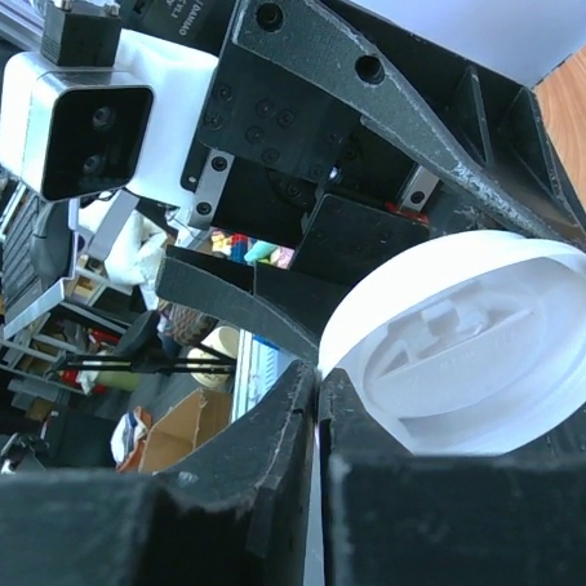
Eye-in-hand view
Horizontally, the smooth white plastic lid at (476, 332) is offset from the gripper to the right.
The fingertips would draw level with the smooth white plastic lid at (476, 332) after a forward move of 11 mm.
